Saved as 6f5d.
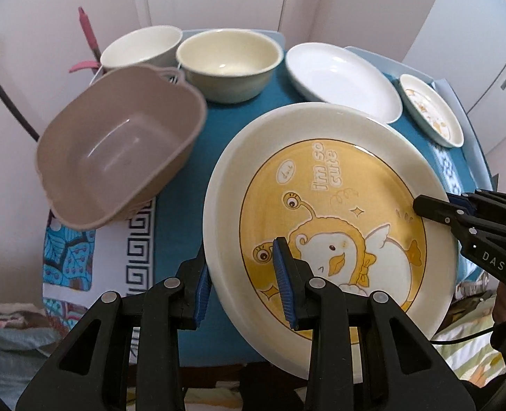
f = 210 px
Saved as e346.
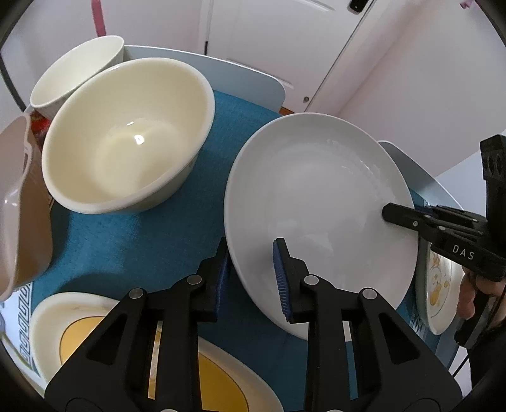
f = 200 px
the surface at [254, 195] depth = 138 mm
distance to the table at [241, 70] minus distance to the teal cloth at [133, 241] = 26 mm
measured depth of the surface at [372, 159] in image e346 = 163 mm
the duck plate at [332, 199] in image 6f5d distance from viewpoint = 171 mm
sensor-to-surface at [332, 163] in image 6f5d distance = 173 mm
